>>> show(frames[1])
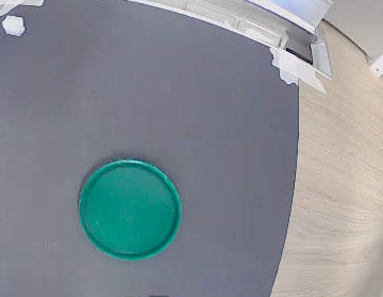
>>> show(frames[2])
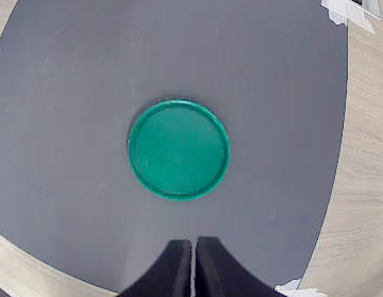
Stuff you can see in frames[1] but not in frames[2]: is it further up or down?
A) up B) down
A
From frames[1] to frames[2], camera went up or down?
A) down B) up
A
